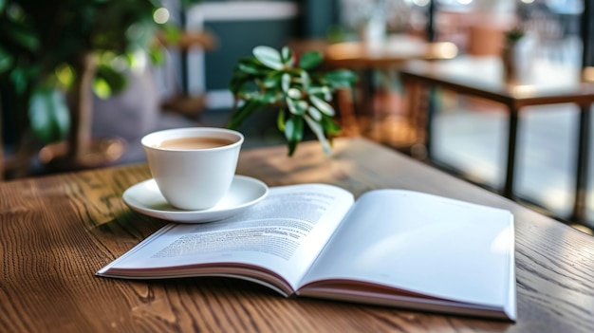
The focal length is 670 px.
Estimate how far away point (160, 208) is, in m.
0.868
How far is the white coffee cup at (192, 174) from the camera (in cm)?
80.8
